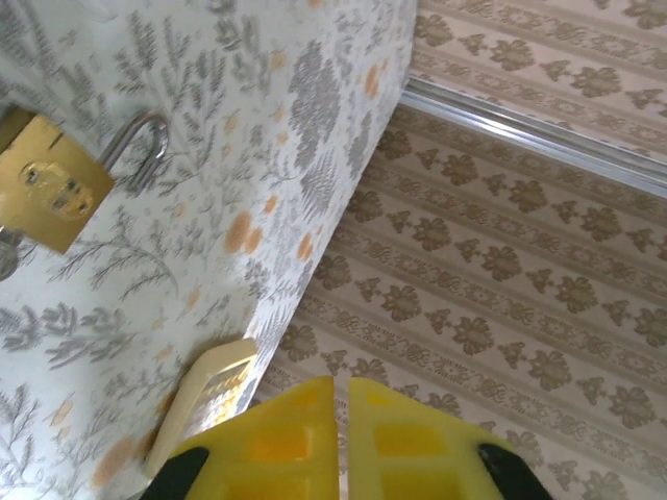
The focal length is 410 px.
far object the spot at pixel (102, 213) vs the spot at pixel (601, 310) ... The spot at pixel (601, 310)
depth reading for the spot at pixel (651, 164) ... 72 cm
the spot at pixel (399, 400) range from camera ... 8 cm
